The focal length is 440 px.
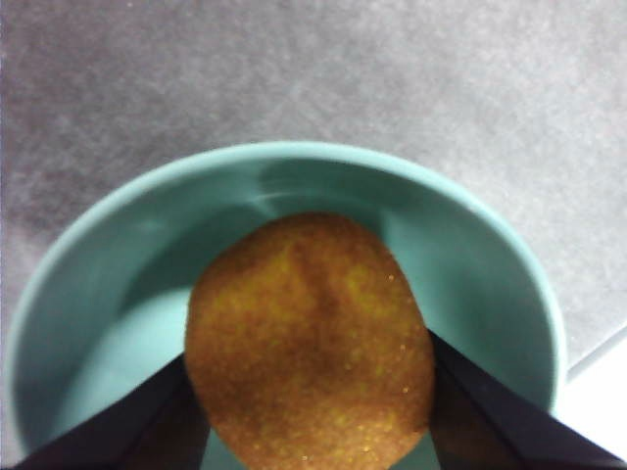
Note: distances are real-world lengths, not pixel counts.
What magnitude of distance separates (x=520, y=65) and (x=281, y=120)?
7.4cm

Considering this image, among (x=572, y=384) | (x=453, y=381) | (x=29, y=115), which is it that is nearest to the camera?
(x=453, y=381)

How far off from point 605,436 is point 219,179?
0.191m

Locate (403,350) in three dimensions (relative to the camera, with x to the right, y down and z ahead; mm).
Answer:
(16, 22, 86)

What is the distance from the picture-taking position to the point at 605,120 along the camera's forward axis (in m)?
0.141

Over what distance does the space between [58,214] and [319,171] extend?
0.088 meters

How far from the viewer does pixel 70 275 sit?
97 millimetres

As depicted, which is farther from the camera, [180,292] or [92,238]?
[180,292]

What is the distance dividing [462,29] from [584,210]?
0.237 feet

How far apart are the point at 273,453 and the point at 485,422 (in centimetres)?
3.9

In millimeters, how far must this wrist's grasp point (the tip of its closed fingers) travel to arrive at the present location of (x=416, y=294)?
37

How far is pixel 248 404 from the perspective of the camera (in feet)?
0.272

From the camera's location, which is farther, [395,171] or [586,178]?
[586,178]

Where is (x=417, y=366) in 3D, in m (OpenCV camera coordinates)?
(0.019, 0.026, 0.088)

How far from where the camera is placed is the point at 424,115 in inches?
5.38

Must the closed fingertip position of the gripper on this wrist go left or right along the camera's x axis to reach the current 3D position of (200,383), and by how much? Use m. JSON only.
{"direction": "left", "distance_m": 0.025}

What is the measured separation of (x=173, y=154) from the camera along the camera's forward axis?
0.136 m

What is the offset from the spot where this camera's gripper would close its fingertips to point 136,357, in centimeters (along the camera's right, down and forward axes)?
(-5.5, 0.6, 0.7)

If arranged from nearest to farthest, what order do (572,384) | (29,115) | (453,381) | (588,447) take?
(588,447), (453,381), (29,115), (572,384)

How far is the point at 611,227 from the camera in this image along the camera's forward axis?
15.3cm

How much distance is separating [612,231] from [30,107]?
0.189 m

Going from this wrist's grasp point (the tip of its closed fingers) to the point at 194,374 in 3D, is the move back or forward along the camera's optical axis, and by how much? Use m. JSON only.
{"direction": "back", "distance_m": 0.031}

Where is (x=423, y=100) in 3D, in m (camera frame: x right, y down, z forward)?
(0.031, -0.041, 0.135)

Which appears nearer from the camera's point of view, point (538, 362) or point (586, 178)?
point (538, 362)

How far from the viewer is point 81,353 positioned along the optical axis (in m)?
0.114

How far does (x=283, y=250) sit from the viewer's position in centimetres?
9.1

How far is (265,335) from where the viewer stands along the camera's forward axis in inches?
3.24
